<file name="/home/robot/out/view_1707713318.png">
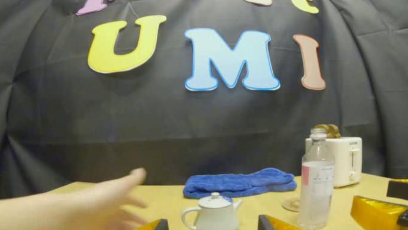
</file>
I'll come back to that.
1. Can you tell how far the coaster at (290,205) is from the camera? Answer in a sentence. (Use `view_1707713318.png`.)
By my estimate, the coaster at (290,205) is 37.8 centimeters from the camera.
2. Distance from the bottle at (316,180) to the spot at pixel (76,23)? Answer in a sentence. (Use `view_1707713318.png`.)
Taking depth into account, the spot at pixel (76,23) and the bottle at (316,180) are 127.2 centimeters apart.
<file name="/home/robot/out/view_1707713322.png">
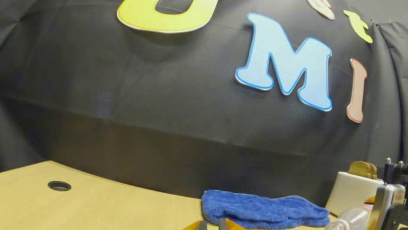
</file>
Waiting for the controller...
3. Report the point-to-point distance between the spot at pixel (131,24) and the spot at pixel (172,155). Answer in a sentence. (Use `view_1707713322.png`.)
In the real scene, the spot at pixel (131,24) and the spot at pixel (172,155) are separated by 46.7 centimeters, point to point.
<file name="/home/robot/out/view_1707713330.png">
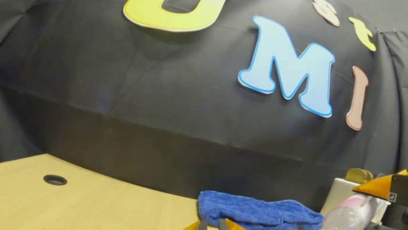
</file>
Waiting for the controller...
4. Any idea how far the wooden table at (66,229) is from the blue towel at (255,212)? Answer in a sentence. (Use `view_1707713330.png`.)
The estimated distance from the blue towel at (255,212) to the wooden table at (66,229) is 40.3 centimeters.
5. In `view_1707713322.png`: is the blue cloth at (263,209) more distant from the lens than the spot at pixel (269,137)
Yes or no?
no
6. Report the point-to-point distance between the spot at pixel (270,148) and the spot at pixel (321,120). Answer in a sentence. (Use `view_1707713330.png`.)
The real-world distance between the spot at pixel (270,148) and the spot at pixel (321,120) is approximately 24.4 centimeters.
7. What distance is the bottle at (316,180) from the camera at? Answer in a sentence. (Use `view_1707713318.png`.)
The distance between the lens and the bottle at (316,180) is 25.9 centimeters.
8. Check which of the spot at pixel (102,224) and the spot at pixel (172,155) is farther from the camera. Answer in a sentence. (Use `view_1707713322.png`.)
When the spot at pixel (102,224) and the spot at pixel (172,155) are compared by camera distance, the farther is the spot at pixel (172,155).
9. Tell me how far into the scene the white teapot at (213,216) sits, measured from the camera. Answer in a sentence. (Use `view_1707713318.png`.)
Along the camera's viewing axis, the white teapot at (213,216) is 26.8 centimeters out.
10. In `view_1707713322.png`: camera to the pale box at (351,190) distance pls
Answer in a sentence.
The camera's distance to the pale box at (351,190) comes out to 42.8 centimeters.
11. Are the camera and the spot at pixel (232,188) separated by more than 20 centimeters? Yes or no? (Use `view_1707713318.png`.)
yes
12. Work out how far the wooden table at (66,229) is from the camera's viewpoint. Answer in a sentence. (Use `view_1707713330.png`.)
The estimated depth of the wooden table at (66,229) from the camera is 17.0 centimeters.
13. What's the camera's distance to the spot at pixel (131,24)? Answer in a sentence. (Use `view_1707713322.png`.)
The distance between the lens and the spot at pixel (131,24) is 51.0 centimeters.
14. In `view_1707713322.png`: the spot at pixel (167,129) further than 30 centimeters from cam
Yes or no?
yes
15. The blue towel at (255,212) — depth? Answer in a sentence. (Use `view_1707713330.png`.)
The depth of the blue towel at (255,212) is 39.4 centimeters.
